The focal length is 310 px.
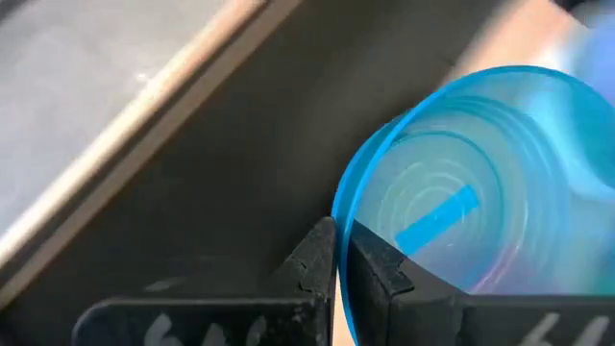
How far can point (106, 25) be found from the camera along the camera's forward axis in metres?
0.38

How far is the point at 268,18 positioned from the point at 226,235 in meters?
0.29

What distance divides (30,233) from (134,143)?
14.8 cm

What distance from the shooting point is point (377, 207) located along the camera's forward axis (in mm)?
134

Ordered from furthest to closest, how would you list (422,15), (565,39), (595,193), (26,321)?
(422,15) → (26,321) → (565,39) → (595,193)

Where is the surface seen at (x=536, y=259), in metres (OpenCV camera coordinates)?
(0.103, 0.038, 0.140)

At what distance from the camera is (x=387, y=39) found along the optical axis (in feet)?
1.42

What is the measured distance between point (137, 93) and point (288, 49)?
19.9 centimetres

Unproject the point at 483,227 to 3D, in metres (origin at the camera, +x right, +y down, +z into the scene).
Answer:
(0.081, 0.024, 0.145)

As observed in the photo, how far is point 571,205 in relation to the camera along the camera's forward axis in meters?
0.14

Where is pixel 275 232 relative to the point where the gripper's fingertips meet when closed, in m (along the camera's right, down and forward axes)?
(-0.053, 0.050, 0.275)

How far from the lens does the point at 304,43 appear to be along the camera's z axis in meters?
0.42

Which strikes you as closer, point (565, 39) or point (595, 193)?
point (595, 193)

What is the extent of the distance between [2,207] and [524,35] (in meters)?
0.59

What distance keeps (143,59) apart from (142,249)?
233 millimetres

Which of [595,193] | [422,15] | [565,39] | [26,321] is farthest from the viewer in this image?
[422,15]

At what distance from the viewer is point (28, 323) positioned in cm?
35.1

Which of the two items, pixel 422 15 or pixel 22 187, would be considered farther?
pixel 422 15

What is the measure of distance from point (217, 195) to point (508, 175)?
319 millimetres

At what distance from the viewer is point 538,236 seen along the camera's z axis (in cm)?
14.1

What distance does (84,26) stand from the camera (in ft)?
1.24

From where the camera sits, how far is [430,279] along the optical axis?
0.06 m

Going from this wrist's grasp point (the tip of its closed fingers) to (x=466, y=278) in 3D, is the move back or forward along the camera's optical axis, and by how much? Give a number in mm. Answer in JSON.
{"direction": "forward", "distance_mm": 33}

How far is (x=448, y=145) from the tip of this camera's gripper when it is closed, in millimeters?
68

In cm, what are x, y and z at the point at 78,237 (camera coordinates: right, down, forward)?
(-27.5, 7.3, 36.6)

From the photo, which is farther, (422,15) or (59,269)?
(422,15)

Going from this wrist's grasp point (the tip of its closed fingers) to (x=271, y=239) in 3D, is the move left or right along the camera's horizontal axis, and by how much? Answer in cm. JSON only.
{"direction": "left", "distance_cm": 5.8}
